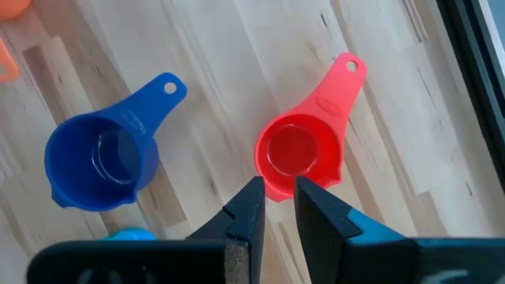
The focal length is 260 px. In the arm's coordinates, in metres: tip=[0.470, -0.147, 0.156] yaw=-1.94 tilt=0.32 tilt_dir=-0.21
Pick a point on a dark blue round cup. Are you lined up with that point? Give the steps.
Dark blue round cup: at (102, 158)
Going straight down, the gripper lands at: (275, 154)
Offset right in the image ~ -0.181 m
Offset up in the image ~ -0.006 m
Image right, in the arm's axes = (cos(yaw), sin(yaw)) = (cos(-1.94), sin(-1.94)) = (-0.361, -0.933)
Image up, in the arm's axes = (-sin(yaw), cos(yaw)) = (0.933, -0.361)
Move = offset right * image right + offset up * image up = -0.181 * (-0.361, -0.933) + (-0.006) * (0.933, -0.361) = (0.060, 0.171) m
Goal = tip + move = (0.470, -0.147) + (0.060, 0.171) = (0.530, 0.024) m
Length of the move = sqrt(0.060**2 + 0.171**2) = 0.181 m
Lined up (within 0.02 m)? 0.181 >= 0.02, so no
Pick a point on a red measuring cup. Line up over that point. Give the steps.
Red measuring cup: at (301, 140)
Going straight down, the gripper lands at: (275, 154)
Offset right in the image ~ 0.026 m
Offset up in the image ~ 0.014 m
Image right, in the arm's axes = (cos(yaw), sin(yaw)) = (cos(-1.94), sin(-1.94)) = (-0.361, -0.933)
Image up, in the arm's axes = (-sin(yaw), cos(yaw)) = (0.933, -0.361)
Move = offset right * image right + offset up * image up = 0.026 * (-0.361, -0.933) + 0.014 * (0.933, -0.361) = (0.004, -0.029) m
Goal = tip + move = (0.470, -0.147) + (0.004, -0.029) = (0.474, -0.176) m
Length of the move = sqrt(0.004**2 + (-0.029)**2) = 0.029 m
Lined up already (within 0.02 m)? 0.029 >= 0.02, so no
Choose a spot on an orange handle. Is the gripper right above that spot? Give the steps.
Orange handle: at (9, 71)
Going straight down, the gripper lands at: (275, 154)
Offset right in the image ~ -0.244 m
Offset up in the image ~ 0.078 m
Image right, in the arm's axes = (cos(yaw), sin(yaw)) = (cos(-1.94), sin(-1.94)) = (-0.361, -0.933)
Image up, in the arm's axes = (-sin(yaw), cos(yaw)) = (0.933, -0.361)
Move = offset right * image right + offset up * image up = -0.244 * (-0.361, -0.933) + 0.078 * (0.933, -0.361) = (0.161, 0.199) m
Goal = tip + move = (0.470, -0.147) + (0.161, 0.199) = (0.631, 0.052) m
Length of the move = sqrt(0.161**2 + 0.199**2) = 0.256 m
Lined up (within 0.02 m)? 0.256 >= 0.02, so no
